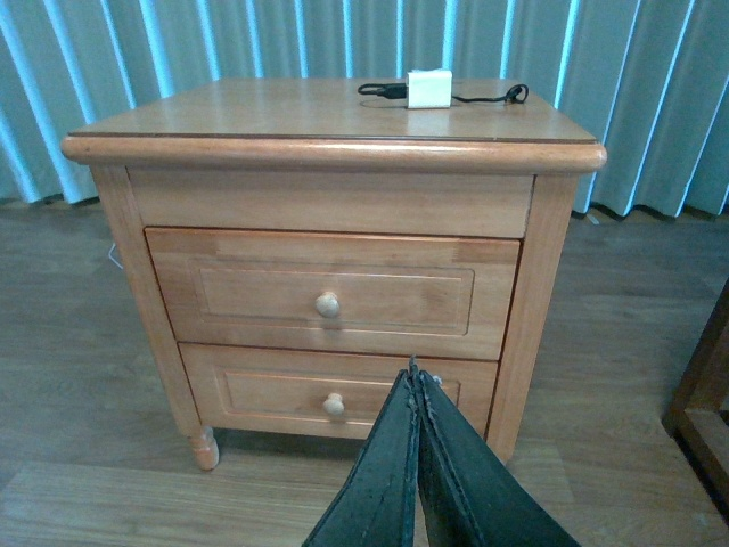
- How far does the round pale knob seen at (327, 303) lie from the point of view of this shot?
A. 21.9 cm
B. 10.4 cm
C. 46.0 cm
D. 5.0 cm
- C. 46.0 cm
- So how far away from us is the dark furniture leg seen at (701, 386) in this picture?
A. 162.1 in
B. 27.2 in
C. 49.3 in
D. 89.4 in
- B. 27.2 in
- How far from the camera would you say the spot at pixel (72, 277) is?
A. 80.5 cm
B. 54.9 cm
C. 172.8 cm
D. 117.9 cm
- D. 117.9 cm
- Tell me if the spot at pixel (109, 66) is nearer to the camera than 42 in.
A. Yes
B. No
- B. No
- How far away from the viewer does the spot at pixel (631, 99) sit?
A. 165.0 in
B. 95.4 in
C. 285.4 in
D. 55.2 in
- D. 55.2 in
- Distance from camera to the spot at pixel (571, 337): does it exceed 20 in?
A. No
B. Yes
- B. Yes
